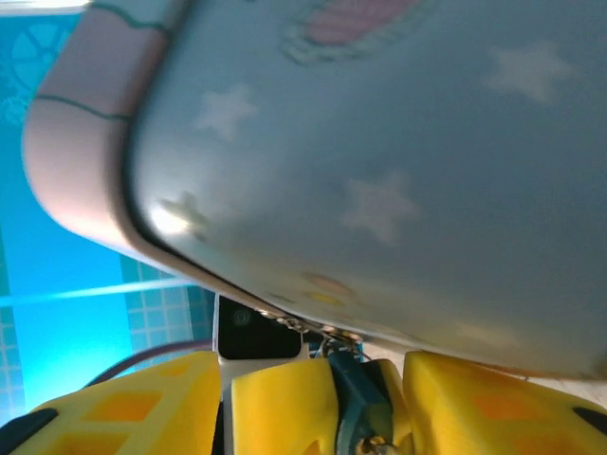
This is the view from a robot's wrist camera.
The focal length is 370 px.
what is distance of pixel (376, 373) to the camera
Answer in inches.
3.8 inches

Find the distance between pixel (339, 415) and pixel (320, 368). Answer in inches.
0.5 inches

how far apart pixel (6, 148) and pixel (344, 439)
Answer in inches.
30.5 inches

